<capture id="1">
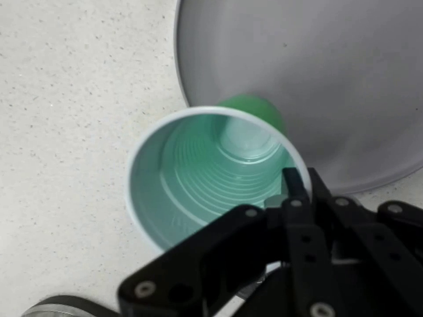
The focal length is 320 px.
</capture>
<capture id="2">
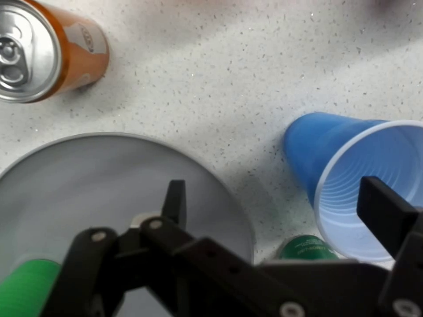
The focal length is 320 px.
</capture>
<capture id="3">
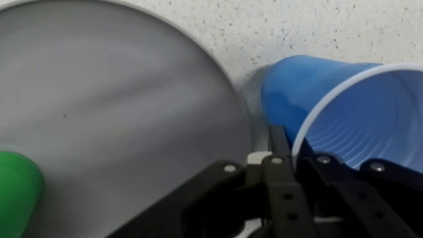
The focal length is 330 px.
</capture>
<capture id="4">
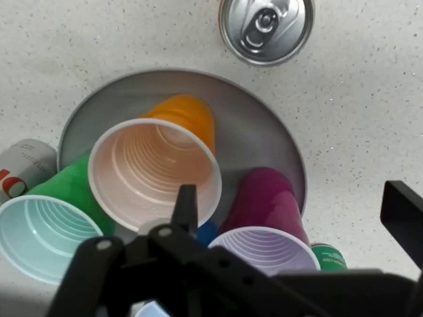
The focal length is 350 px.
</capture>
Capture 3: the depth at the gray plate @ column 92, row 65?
about 25.6 cm
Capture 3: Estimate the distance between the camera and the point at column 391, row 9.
about 25.7 cm
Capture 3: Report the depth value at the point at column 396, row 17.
about 26.0 cm
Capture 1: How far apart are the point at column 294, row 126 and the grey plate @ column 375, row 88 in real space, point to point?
about 7.4 cm
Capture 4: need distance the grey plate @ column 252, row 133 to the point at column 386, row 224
about 19.3 cm
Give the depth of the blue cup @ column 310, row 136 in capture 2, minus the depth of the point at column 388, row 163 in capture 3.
11.7 cm
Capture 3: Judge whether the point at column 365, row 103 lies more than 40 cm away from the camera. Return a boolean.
false
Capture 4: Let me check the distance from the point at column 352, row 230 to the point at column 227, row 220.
about 16.9 cm
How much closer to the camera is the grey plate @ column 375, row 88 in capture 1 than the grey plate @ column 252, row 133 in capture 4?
7.6 cm
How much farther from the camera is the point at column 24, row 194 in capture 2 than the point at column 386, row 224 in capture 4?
13.6 cm
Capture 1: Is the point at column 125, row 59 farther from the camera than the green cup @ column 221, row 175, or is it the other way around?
the point at column 125, row 59
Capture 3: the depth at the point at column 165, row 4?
about 24.5 cm
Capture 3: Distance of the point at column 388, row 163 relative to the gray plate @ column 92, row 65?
about 21.6 cm
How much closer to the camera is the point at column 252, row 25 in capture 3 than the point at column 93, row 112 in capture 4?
8.8 cm
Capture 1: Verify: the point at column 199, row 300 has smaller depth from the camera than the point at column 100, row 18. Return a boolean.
true
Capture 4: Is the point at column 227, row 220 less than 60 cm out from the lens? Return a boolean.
true
